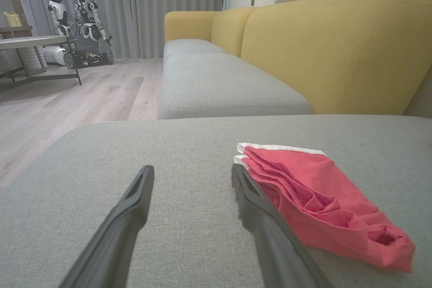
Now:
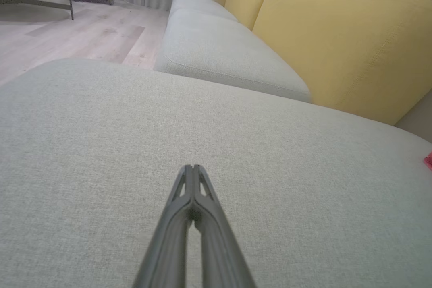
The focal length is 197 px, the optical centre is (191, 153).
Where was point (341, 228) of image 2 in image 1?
hidden
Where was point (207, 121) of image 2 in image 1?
[211, 159]
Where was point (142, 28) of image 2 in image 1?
[142, 78]
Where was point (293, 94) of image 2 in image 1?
[292, 108]
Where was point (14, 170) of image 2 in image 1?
[53, 240]
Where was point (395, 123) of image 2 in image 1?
[404, 110]
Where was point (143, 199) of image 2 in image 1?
[163, 246]
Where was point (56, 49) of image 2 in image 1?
[71, 114]
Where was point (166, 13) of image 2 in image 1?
[161, 60]
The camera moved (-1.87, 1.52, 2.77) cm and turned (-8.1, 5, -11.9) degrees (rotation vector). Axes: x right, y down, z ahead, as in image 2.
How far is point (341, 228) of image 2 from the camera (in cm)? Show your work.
In image 1: hidden, so can't triangulate
Depth ≈ 21.9 cm
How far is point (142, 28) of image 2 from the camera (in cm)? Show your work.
In image 1: (142, 78)
Lens distortion: small
Corrected for the turn = (142, 78) rotated by (8.1, -5, 11.9) degrees = (141, 30)
Parallax in y = 30 − 28 = 2 px, too small to triangulate
Depth ≈ 206.1 cm
